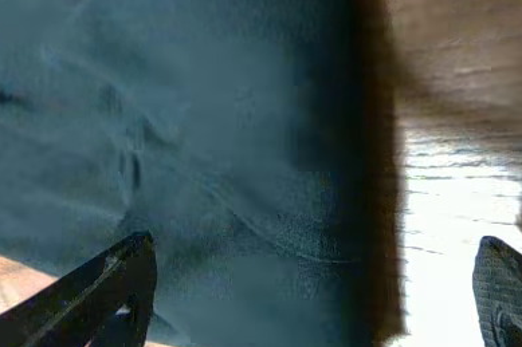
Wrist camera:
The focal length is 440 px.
Report the distance the black fabric at pixel (x=67, y=99) lies ahead of the fingertips along the gripper's heading. 5 inches
how much to nudge the hand left or right for the black fabric at pixel (x=67, y=99) Left: 5 inches
